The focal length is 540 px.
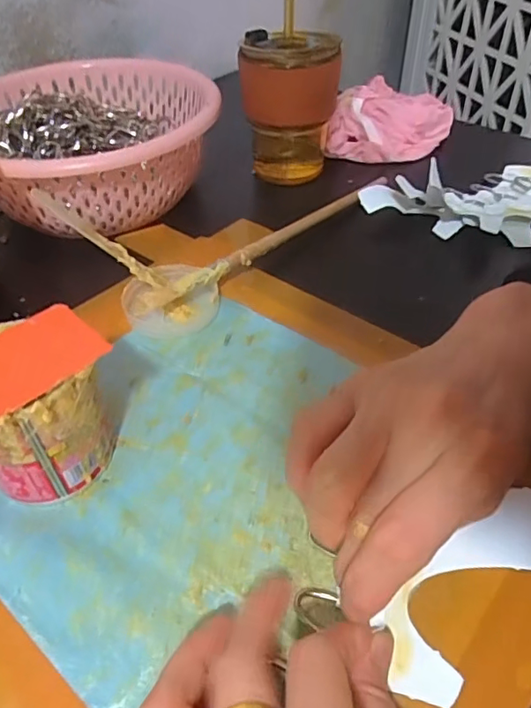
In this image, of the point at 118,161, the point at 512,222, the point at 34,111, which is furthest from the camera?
the point at 34,111

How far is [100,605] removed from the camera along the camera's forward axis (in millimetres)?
236

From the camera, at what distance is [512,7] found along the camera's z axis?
663mm

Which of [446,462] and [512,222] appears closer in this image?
[446,462]

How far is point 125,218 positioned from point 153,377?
160mm

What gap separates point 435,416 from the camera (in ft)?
0.654

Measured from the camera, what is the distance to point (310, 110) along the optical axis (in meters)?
0.483

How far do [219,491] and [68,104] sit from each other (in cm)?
42.3

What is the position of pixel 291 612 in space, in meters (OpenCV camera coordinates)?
(0.011, 0.112, 0.235)

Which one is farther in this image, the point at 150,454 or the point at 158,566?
the point at 150,454

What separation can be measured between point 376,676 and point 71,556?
5.67 inches

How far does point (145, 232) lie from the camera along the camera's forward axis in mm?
444

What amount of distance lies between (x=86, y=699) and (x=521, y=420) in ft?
0.663

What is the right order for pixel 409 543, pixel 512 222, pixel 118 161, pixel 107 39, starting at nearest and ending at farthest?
pixel 409 543
pixel 118 161
pixel 512 222
pixel 107 39

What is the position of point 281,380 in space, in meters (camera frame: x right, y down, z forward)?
(0.010, 0.016, 0.332)

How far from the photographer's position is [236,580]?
24.6 cm

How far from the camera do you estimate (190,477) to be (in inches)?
11.21

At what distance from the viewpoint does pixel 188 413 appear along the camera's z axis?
31.5 centimetres

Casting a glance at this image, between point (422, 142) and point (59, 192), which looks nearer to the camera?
point (59, 192)

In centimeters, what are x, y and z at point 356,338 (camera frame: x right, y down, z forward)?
(5.9, -1.0, 35.5)

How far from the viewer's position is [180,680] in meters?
0.186

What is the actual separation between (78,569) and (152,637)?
0.159 ft
